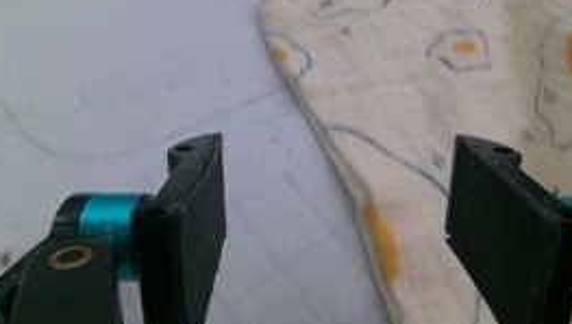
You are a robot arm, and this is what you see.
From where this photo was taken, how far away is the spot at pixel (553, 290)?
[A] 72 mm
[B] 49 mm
A
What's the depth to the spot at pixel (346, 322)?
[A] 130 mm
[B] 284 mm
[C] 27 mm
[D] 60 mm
A
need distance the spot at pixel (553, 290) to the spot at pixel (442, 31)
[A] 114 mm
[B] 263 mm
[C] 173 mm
C
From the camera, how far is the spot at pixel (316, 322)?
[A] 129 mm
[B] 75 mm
A
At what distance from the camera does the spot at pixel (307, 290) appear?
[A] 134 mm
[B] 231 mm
A
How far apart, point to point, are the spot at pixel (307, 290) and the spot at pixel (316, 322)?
9 mm
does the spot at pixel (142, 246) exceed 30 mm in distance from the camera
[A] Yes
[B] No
A
